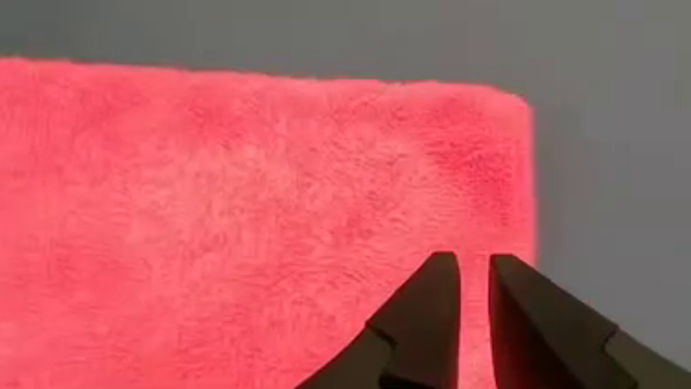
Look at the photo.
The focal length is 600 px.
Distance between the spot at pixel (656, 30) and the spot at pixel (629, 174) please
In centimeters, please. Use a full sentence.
The segment joining the spot at pixel (656, 30) and the spot at pixel (629, 174) has a length of 7.7cm.
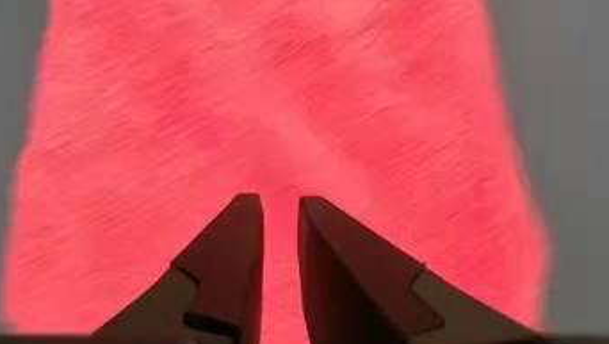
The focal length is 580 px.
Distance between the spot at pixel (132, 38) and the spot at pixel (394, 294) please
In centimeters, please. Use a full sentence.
The segment joining the spot at pixel (132, 38) and the spot at pixel (394, 294) has a length of 10.6cm.
